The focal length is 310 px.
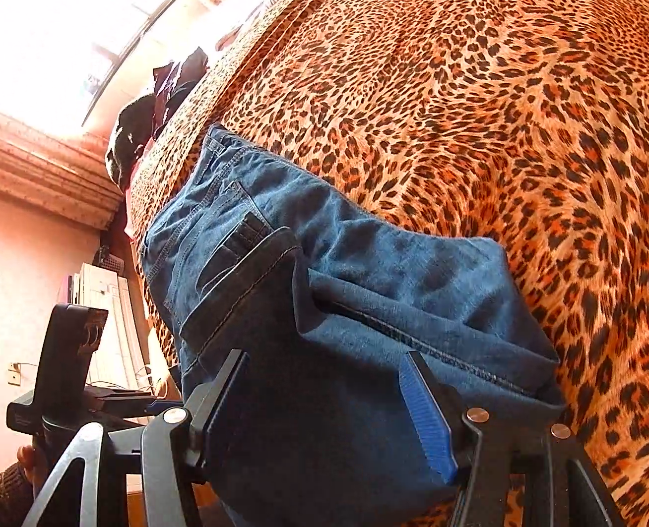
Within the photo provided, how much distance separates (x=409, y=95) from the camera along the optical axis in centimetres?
23.1

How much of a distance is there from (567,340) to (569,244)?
0.183 ft

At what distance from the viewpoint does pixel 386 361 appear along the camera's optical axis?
0.14 m

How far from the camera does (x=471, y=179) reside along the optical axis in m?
0.18

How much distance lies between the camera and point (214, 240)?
0.25 meters

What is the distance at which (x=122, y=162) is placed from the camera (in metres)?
1.06

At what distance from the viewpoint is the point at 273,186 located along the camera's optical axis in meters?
0.25

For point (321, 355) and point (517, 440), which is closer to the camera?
point (517, 440)

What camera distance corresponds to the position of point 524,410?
104 millimetres

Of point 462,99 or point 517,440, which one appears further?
point 462,99

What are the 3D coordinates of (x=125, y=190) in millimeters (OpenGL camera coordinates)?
(-867, 329, -1103)

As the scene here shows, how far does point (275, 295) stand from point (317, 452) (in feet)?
0.30

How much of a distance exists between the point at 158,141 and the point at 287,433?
0.64m

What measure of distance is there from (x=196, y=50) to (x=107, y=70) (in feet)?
6.44

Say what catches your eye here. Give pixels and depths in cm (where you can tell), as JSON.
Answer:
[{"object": "bright window", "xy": [56, 44]}, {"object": "leopard bed cover", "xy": [513, 84], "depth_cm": 17.5}]

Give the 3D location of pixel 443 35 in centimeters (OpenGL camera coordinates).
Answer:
(12.0, 23.2, -22.7)

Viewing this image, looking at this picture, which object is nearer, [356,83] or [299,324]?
[299,324]

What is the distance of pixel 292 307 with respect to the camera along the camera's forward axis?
165 mm
